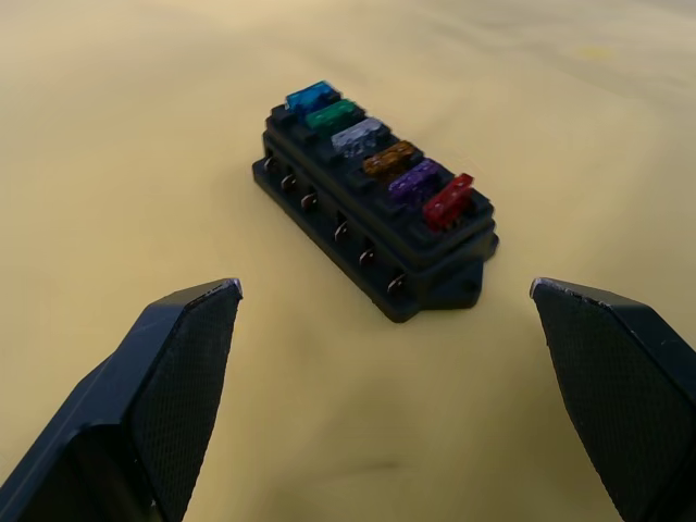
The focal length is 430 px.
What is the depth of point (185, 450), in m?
0.070
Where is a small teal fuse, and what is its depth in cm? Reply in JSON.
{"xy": [312, 98], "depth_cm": 16.9}
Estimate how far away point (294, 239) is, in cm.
17.1
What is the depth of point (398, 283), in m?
0.142
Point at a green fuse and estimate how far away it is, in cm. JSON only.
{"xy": [334, 119], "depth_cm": 16.3}
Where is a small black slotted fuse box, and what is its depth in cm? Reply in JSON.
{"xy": [405, 225], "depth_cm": 13.7}
